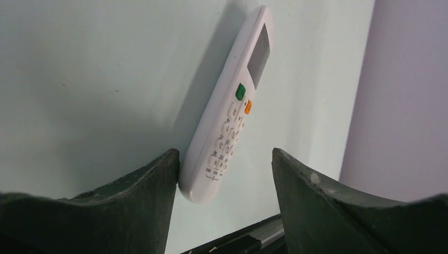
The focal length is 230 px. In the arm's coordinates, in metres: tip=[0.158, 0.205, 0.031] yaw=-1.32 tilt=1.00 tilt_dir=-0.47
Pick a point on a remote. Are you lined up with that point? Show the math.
Remote: at (212, 146)
Spot straight below the gripper: (218, 152)
Error right in the image ~ -0.006 m
Error up in the image ~ 0.006 m
Image right, in the arm's axes = (cos(yaw), sin(yaw)) = (cos(-1.32), sin(-1.32)) = (0.248, -0.969)
Image up, in the arm's axes = (-sin(yaw), cos(yaw)) = (0.969, 0.248)
Move = error right * image right + error up * image up = -0.006 * (0.248, -0.969) + 0.006 * (0.969, 0.248) = (0.004, 0.007) m
Target = tip + move = (0.158, 0.205) + (0.004, 0.007) = (0.162, 0.212) m
Length of the move = sqrt(0.004**2 + 0.007**2) = 0.008 m
Lined up (within 0.02 m)? 0.008 < 0.02, so yes
